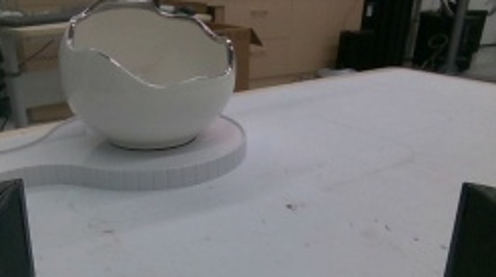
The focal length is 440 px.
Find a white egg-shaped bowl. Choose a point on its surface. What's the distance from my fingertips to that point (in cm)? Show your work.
Where the fingertips would meet: pixel (232, 203), depth ≈ 11.4 cm
White egg-shaped bowl: pixel (145, 61), depth ≈ 37.6 cm
Ahead = object depth - fingertip depth = 37.6 - 11.4 = 26.2 cm
Right of the fingertips ≈ -5.2 cm
Down from the fingertips ≈ -10.5 cm
Distance = sqrt(ahead^2 + right^2 + down^2) = sqrt(26.2^2 + (-5.2)^2 + (-10.5)^2) = 28.7 cm
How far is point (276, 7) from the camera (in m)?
3.013
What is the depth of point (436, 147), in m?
0.378
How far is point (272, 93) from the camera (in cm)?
55.7
